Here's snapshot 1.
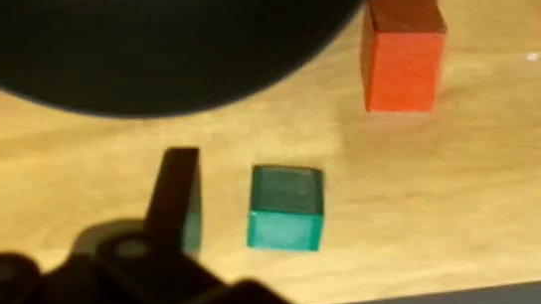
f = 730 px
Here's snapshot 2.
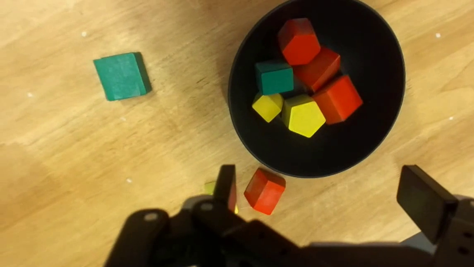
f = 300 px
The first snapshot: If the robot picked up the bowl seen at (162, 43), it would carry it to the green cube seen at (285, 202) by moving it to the right in the frame.
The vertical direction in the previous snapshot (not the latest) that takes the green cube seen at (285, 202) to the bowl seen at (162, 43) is up.
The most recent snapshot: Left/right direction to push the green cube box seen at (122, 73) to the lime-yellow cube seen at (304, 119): right.
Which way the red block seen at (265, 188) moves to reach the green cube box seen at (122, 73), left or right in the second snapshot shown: left.
